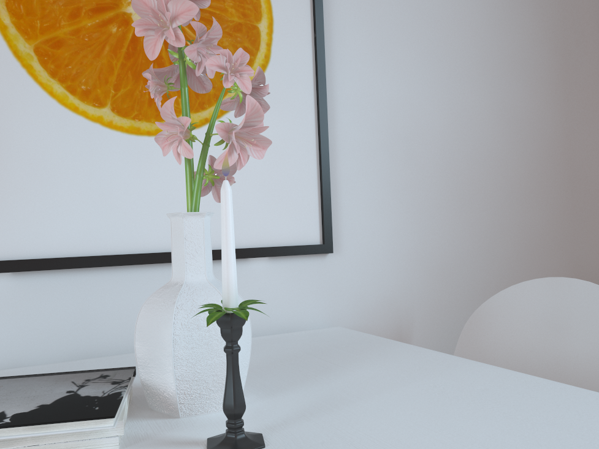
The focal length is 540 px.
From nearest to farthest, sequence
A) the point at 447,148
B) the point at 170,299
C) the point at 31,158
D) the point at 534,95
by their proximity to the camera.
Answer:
the point at 170,299 < the point at 31,158 < the point at 447,148 < the point at 534,95

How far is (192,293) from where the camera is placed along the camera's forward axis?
2.12 ft

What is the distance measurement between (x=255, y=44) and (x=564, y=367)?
897 mm

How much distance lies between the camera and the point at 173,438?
57 cm

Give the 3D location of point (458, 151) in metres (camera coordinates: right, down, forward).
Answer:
(0.41, -0.19, 1.43)

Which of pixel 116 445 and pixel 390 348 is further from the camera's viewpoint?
pixel 390 348

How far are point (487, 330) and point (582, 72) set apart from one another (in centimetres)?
95

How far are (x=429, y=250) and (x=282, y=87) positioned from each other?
55 centimetres

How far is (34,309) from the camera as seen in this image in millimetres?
947

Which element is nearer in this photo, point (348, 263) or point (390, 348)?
point (390, 348)

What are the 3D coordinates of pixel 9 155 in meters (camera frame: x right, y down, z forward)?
(-0.50, -0.12, 0.93)

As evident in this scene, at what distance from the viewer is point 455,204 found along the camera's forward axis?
1416 mm

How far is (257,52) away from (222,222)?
71cm

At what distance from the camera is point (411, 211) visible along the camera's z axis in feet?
4.42

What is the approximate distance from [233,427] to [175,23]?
1.57 feet

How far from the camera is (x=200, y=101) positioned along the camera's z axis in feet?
3.59

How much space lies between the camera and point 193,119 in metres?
1.08

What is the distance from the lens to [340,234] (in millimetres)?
1249

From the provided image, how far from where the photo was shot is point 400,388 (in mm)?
720

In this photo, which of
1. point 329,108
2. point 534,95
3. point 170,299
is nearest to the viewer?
point 170,299

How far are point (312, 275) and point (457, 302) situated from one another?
43 cm

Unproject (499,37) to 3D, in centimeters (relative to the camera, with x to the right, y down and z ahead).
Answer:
(55, -52, 151)
